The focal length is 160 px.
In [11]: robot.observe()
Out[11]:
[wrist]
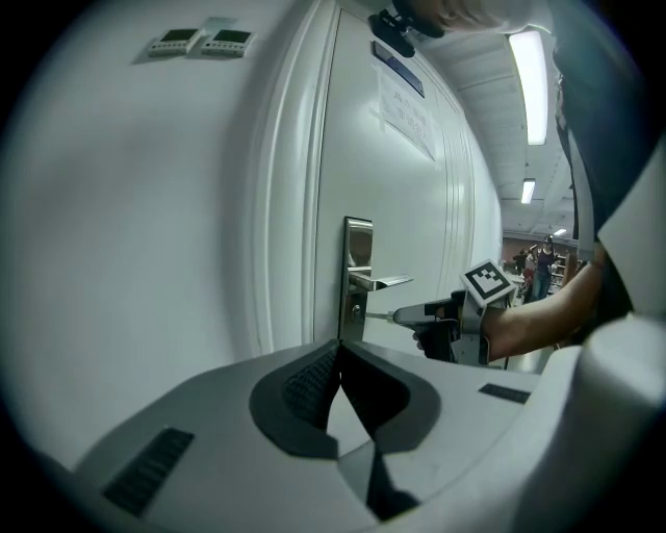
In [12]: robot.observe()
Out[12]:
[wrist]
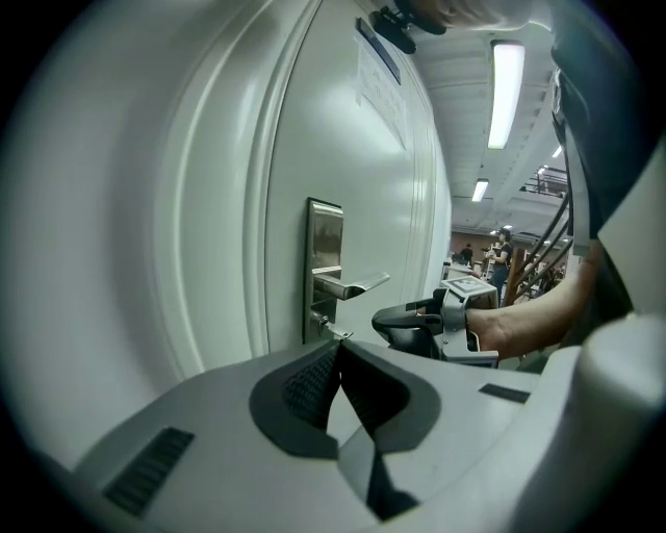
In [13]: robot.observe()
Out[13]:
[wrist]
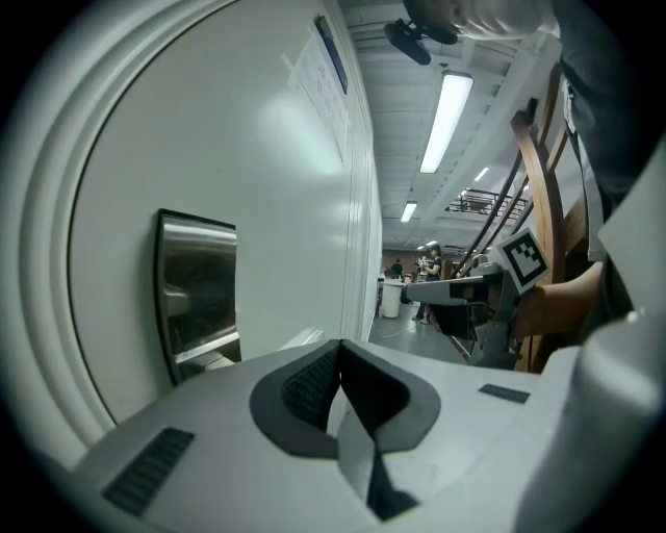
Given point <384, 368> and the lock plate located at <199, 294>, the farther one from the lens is the lock plate located at <199, 294>.
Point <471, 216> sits 306 cm from the camera.
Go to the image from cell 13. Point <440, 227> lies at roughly 351 cm from the camera.
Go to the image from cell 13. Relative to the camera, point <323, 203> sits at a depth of 35 cm.
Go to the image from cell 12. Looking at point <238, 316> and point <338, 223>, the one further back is point <338, 223>.
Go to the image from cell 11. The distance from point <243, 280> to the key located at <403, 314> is 26 cm.
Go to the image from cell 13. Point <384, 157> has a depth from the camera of 187 cm.
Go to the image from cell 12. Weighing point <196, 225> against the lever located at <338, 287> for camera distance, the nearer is point <196, 225>.
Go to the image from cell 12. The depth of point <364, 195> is 32 cm.
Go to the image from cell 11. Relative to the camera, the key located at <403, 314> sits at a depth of 25 cm.
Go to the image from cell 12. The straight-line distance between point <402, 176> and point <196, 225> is 56 cm.
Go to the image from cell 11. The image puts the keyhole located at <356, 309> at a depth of 34 cm.
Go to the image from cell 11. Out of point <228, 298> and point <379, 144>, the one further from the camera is point <379, 144>.
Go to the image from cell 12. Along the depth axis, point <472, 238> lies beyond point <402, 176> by 301 cm.
